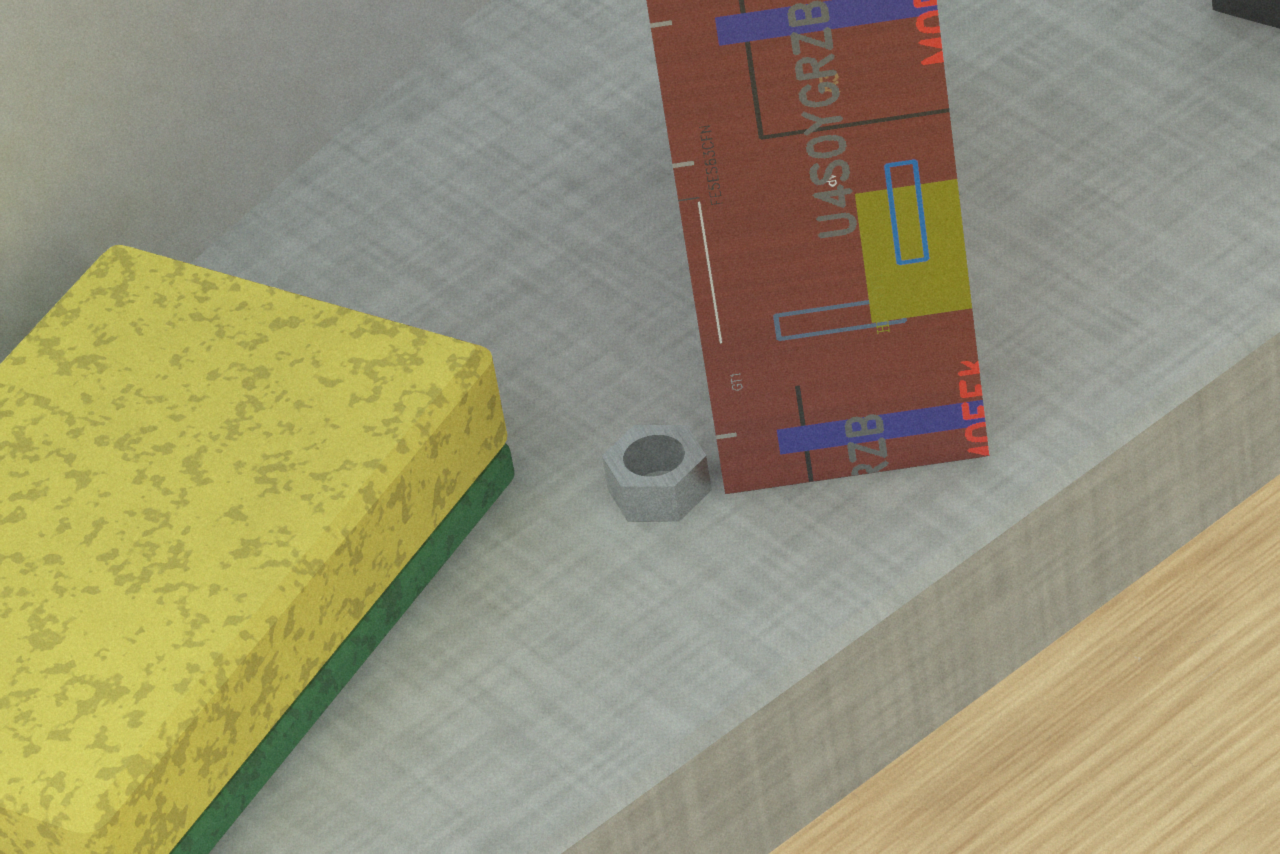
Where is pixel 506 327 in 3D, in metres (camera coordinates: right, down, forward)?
(-0.019, -0.014, 0.784)

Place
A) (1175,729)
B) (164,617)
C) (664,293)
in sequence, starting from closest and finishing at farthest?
1. (164,617)
2. (664,293)
3. (1175,729)

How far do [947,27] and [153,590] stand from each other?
17.7 centimetres

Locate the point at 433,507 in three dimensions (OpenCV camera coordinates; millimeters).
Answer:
(-28, 11, 739)

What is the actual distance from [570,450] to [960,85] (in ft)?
0.312

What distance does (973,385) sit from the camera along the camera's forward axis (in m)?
0.740

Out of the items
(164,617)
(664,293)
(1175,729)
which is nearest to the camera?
(164,617)

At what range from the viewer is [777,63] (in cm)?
70.1

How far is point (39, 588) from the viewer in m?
0.717

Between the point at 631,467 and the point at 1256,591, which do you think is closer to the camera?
the point at 631,467

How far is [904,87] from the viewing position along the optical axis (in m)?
0.706

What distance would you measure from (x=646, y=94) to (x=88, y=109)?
94 mm

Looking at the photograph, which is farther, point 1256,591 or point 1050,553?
point 1256,591

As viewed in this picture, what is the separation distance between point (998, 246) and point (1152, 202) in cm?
2.4

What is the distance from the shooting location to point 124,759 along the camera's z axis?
691 millimetres

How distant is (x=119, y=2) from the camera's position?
2.531ft

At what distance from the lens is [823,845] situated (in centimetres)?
196.1

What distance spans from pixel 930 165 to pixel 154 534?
0.115m

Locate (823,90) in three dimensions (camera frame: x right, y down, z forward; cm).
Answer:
(2.4, -4.4, 70.5)

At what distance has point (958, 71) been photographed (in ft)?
2.677

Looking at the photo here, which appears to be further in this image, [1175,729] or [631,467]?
[1175,729]

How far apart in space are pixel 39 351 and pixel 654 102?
0.115 metres

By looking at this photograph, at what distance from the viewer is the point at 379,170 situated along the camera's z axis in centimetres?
81.6
